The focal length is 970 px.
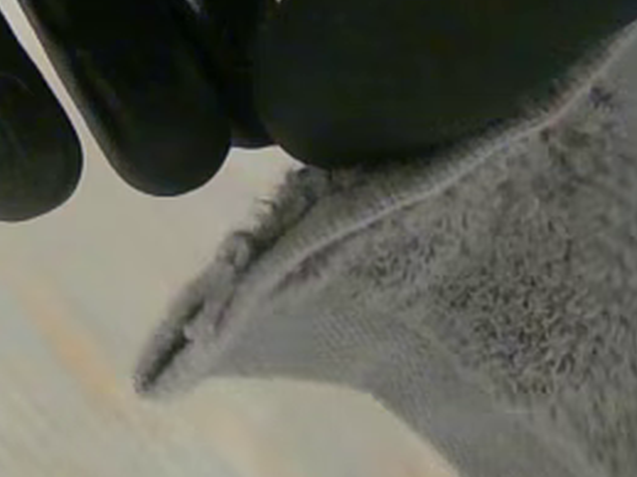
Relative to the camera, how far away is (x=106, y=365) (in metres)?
0.57

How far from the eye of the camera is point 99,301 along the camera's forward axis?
0.58 metres

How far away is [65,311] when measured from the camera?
576 mm

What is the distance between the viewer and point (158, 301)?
0.58 meters

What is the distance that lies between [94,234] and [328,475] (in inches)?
7.86

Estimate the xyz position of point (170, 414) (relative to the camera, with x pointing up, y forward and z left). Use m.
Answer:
(-0.103, 0.565, 0.087)

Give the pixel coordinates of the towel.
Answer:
[520,323]

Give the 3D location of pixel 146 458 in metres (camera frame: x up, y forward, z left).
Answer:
(-0.128, 0.562, 0.100)

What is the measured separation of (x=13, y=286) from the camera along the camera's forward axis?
57.8 centimetres

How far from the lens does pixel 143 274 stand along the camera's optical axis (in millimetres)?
580

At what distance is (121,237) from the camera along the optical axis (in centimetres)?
58.4

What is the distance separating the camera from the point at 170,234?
23.01 inches
